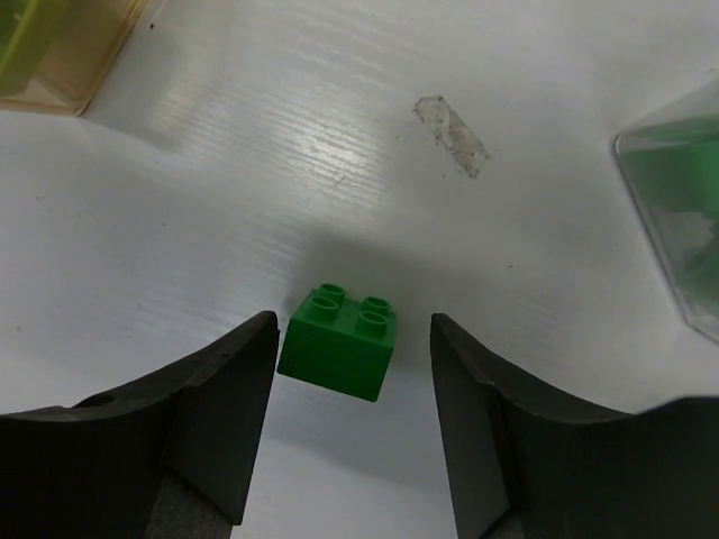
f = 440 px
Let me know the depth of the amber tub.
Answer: 13.0 centimeters
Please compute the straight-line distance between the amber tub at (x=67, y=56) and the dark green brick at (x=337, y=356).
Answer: 12.0 centimeters
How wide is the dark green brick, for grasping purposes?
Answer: 3.1 centimeters
